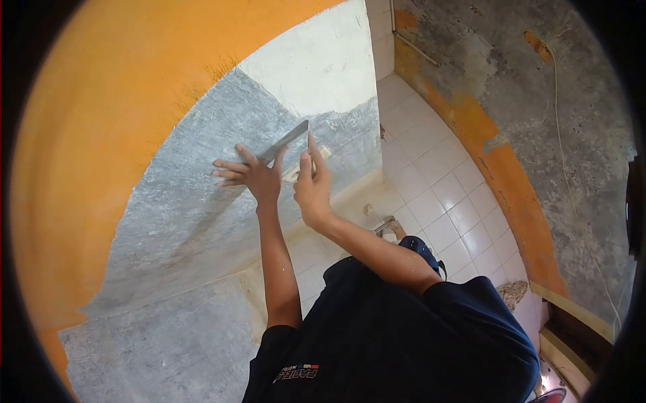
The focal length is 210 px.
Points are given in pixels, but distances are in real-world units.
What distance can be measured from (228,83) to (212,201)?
0.336 meters

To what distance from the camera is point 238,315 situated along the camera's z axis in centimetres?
160.7

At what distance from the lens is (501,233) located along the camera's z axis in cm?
151.1

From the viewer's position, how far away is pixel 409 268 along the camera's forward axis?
0.347 meters

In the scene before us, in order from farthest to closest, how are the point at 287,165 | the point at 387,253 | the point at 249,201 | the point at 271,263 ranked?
the point at 249,201, the point at 287,165, the point at 271,263, the point at 387,253

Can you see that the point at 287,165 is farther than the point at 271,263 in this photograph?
Yes

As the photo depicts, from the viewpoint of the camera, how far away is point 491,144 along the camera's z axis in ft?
3.981

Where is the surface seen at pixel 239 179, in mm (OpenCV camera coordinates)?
(-196, -64, 435)

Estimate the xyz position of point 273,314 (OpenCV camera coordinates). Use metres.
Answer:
(-0.107, 0.213, 0.368)

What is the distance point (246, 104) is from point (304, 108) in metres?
0.126

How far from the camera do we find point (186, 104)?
195 mm

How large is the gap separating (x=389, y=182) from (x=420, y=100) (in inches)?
37.14

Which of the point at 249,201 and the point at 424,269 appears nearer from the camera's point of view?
the point at 424,269

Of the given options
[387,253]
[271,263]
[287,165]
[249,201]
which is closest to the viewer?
[387,253]

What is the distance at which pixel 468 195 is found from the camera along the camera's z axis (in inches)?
66.36

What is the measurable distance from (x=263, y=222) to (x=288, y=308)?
19.4 centimetres

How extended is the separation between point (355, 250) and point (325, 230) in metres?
0.065

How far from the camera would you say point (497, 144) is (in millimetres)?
1133

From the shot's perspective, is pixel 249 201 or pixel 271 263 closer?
pixel 271 263

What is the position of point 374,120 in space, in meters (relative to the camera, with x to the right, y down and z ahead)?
(0.139, -0.256, 0.553)

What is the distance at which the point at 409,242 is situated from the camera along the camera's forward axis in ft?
1.785

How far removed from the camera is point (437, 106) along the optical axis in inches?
63.77

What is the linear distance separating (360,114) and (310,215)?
306 millimetres
